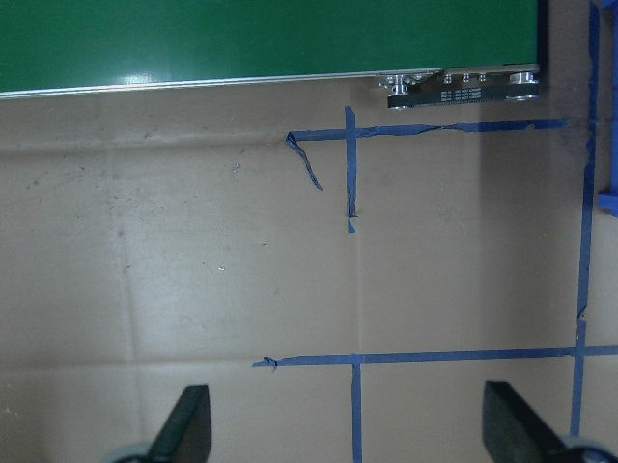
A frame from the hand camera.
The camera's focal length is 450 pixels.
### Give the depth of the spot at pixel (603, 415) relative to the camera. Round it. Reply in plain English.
The z-distance from the camera to the spot at pixel (603, 415) is 19 inches.

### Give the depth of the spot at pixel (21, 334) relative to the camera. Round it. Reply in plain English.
The z-distance from the camera to the spot at pixel (21, 334) is 19 inches.

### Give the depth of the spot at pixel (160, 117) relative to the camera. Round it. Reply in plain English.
The z-distance from the camera to the spot at pixel (160, 117) is 18 inches.

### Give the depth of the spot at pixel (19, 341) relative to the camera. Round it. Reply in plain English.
The z-distance from the camera to the spot at pixel (19, 341) is 20 inches.

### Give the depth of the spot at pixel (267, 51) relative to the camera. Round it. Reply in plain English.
The z-distance from the camera to the spot at pixel (267, 51) is 15 inches.

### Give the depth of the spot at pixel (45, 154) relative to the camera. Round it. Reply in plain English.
The z-distance from the camera to the spot at pixel (45, 154) is 18 inches.

